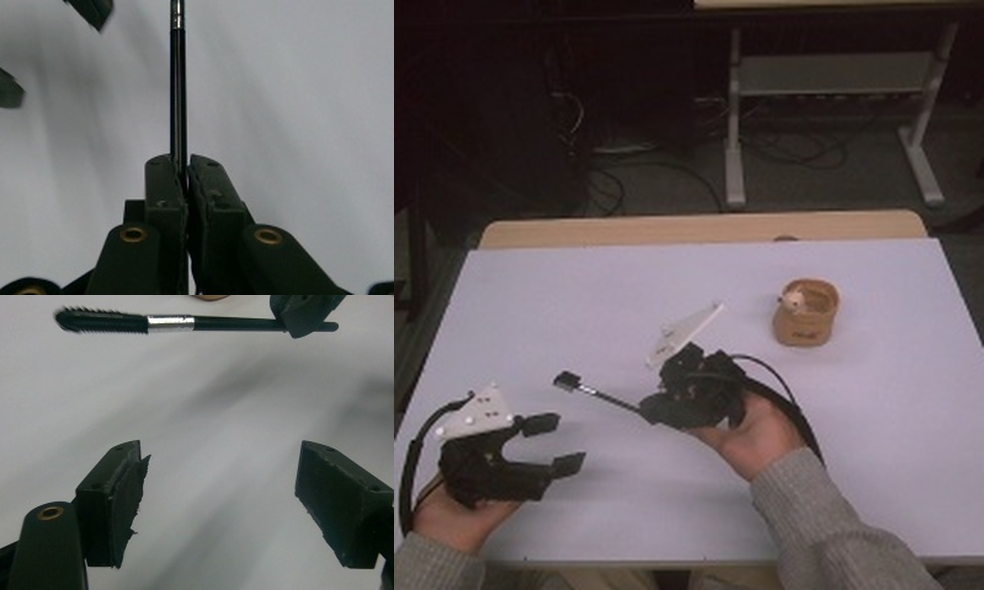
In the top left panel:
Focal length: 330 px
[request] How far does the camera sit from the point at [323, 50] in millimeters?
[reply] 280 millimeters
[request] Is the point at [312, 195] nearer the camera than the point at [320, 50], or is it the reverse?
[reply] The point at [312, 195]
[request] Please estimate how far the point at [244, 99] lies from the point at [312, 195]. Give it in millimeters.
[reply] 84 millimeters
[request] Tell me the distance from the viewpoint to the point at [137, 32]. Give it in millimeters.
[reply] 289 millimeters
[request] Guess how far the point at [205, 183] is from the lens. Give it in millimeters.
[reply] 84 millimeters
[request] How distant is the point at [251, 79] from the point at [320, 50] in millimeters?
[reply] 62 millimeters
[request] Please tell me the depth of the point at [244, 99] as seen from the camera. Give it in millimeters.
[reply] 256 millimeters
